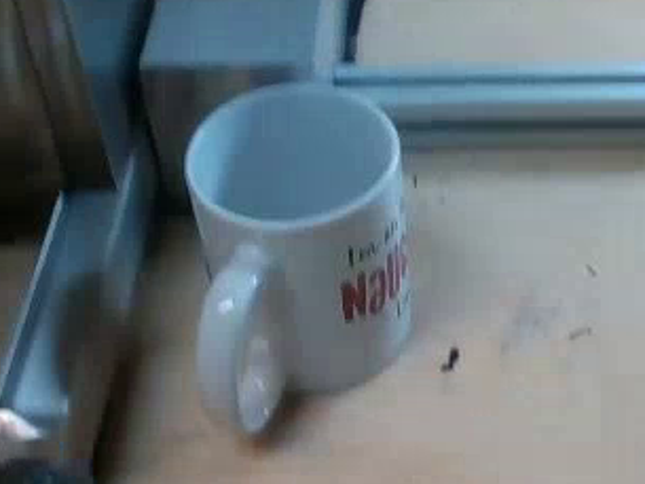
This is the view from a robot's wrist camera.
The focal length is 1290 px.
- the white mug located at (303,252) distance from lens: 0.464 m
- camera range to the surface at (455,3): 0.701 m
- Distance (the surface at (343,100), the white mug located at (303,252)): 0.075 m
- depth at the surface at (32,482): 0.101 m
